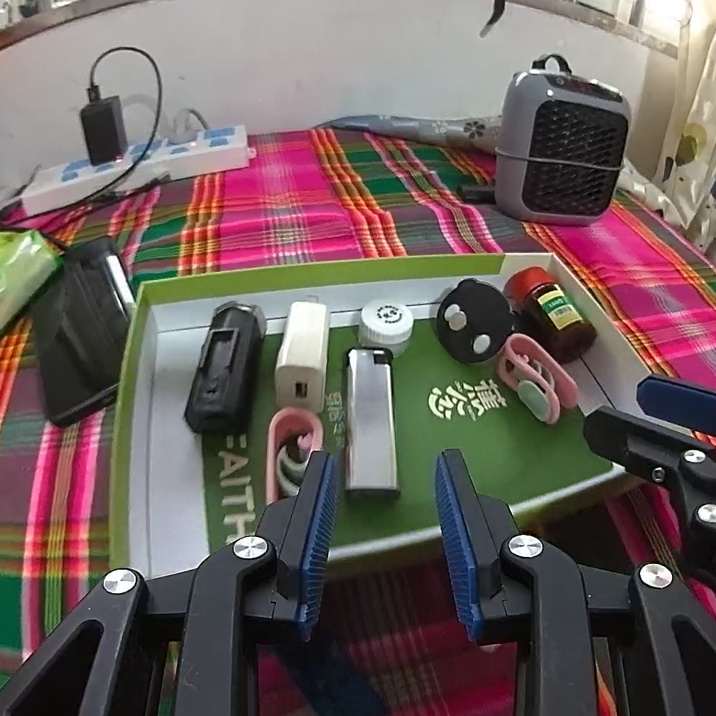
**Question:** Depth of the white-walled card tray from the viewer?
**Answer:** 6.6 inches

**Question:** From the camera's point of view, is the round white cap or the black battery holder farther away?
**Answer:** the round white cap

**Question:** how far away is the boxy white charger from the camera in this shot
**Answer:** 7.0 inches

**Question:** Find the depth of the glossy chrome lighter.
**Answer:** 7.3 inches

